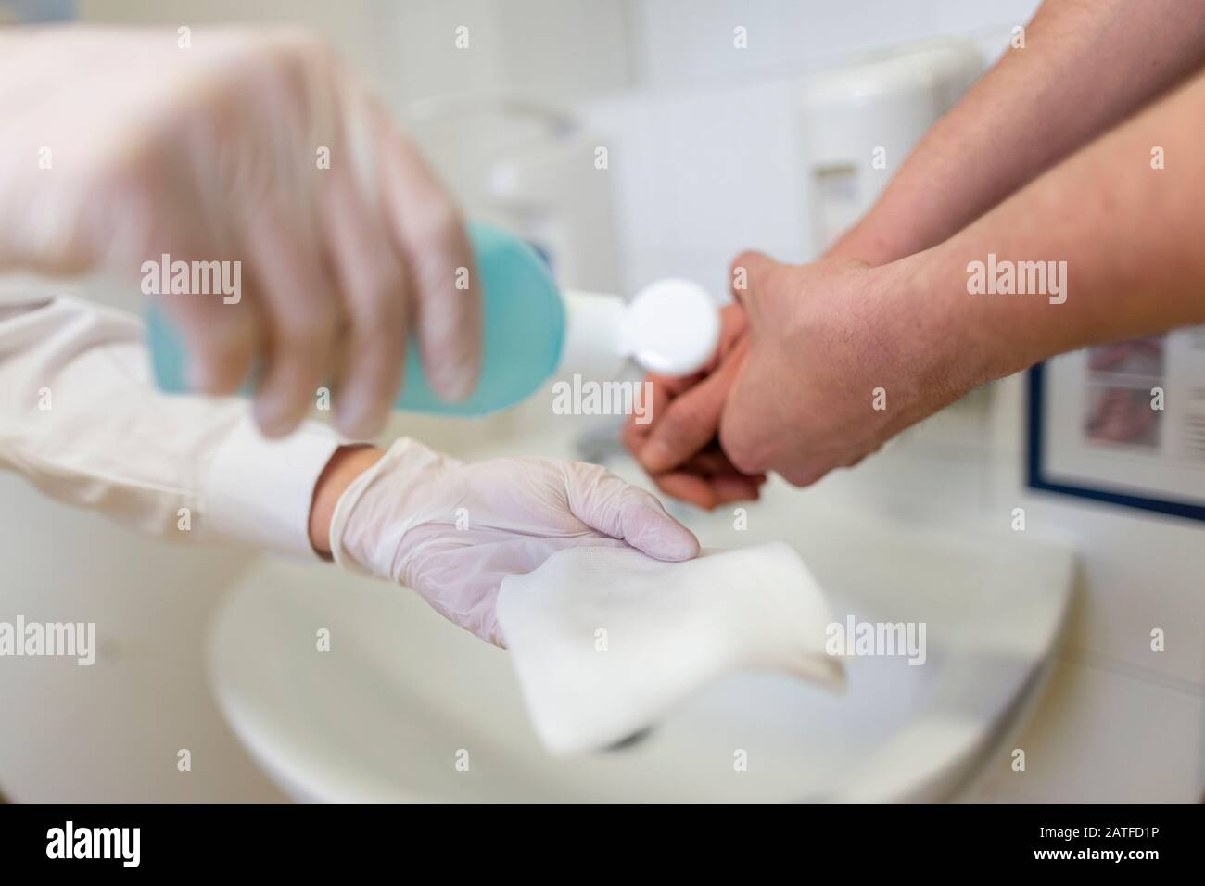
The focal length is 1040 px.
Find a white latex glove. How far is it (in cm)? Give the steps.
Pixel: (486, 525)
Edges: (330, 529), (688, 529)
Span in the image = 688 - 330 = 358 px
Actual span ≈ 13.4 cm
Distance from the camera = focal length * actual span / span in the image = 1040 * 13.4 / 358 = 38.9 cm
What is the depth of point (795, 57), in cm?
68.9
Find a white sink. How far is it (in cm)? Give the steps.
Pixel: (691, 754)
Edges: (221, 706), (1047, 658)
Span in the image = sqrt((1047 - 221)^2 + (706 - 658)^2) = 827 px
Actual span ≈ 53.8 cm
Distance from the camera = focal length * actual span / span in the image = 1040 * 53.8 / 827 = 67.7 cm
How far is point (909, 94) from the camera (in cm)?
58.9
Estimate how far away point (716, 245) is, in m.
0.779
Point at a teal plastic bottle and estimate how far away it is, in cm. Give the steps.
Pixel: (505, 334)
Edges: (155, 367), (563, 320)
Span in the image = sqrt((563 - 155)^2 + (367 - 320)^2) = 411 px
Actual span ≈ 14.2 cm
Distance from the camera = focal length * actual span / span in the image = 1040 * 14.2 / 411 = 35.9 cm
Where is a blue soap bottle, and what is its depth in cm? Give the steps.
Pixel: (528, 333)
Edges: (152, 357), (716, 319)
Span in the image = sqrt((716 - 152)^2 + (357 - 319)^2) = 565 px
Actual span ≈ 20.9 cm
Distance from the camera = focal length * actual span / span in the image = 1040 * 20.9 / 565 = 38.5 cm
